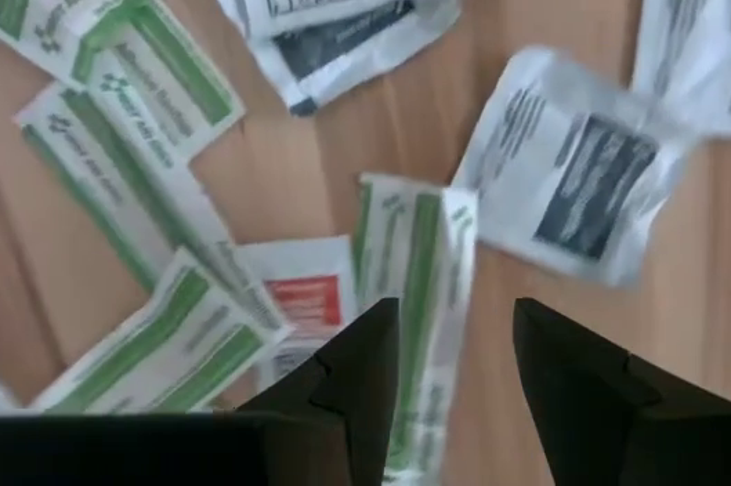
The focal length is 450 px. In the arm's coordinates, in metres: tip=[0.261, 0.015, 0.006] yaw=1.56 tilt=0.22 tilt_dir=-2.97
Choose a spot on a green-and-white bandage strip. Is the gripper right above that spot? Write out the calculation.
Green-and-white bandage strip: at (416, 231)
Spot straight below the gripper: (462, 298)
Error right in the image ~ -0.012 m
Error up in the image ~ 0.019 m
Image right, in the arm's axes = (cos(yaw), sin(yaw)) = (cos(1.56), sin(1.56)) = (0.011, 1.000)
Image up, in the arm's axes = (-sin(yaw), cos(yaw)) = (-1.000, 0.011)
Move = error right * image right + error up * image up = -0.012 * (0.011, 1.000) + 0.019 * (-1.000, 0.011) = (-0.019, -0.012) m
Target = tip + move = (0.261, 0.015) + (-0.019, -0.012) = (0.242, 0.003) m
Distance to move = sqrt((-0.019)**2 + (-0.012)**2) = 0.022 m
Lined up (within 0.02 m)? 0.022 >= 0.02, so no
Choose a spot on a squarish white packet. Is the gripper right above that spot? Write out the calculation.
Squarish white packet: at (572, 163)
Spot straight below the gripper: (462, 298)
Error right in the image ~ 0.029 m
Error up in the image ~ 0.036 m
Image right, in the arm's axes = (cos(yaw), sin(yaw)) = (cos(1.56), sin(1.56)) = (0.011, 1.000)
Image up, in the arm's axes = (-sin(yaw), cos(yaw)) = (-1.000, 0.011)
Move = error right * image right + error up * image up = 0.029 * (0.011, 1.000) + 0.036 * (-1.000, 0.011) = (-0.036, 0.029) m
Target = tip + move = (0.261, 0.015) + (-0.036, 0.029) = (0.225, 0.044) m
Distance to move = sqrt((-0.036)**2 + 0.029**2) = 0.046 m
Lined up (within 0.02 m)? 0.046 >= 0.02, so no
